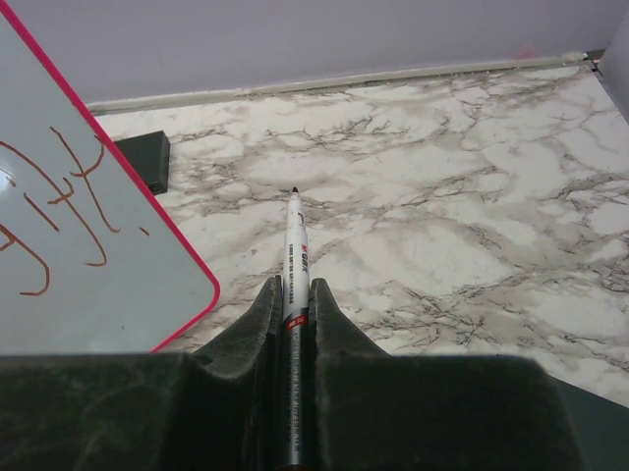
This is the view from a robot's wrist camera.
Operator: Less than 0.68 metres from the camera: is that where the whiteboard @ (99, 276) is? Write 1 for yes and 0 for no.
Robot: 1
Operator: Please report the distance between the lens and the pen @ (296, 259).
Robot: I'd estimate 0.151 metres.
